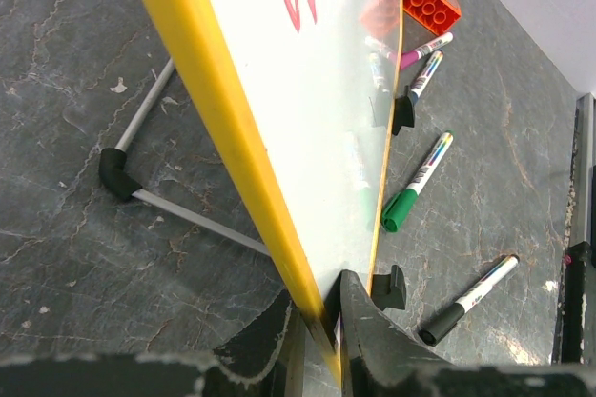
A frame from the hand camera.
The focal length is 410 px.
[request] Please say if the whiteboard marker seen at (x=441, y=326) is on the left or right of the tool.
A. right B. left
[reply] A
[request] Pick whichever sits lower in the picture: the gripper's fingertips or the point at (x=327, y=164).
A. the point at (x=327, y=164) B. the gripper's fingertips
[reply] B
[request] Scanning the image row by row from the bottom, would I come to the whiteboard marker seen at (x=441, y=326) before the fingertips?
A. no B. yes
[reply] B
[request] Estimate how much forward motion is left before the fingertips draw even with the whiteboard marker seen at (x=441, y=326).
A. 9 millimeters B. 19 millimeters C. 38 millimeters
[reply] C
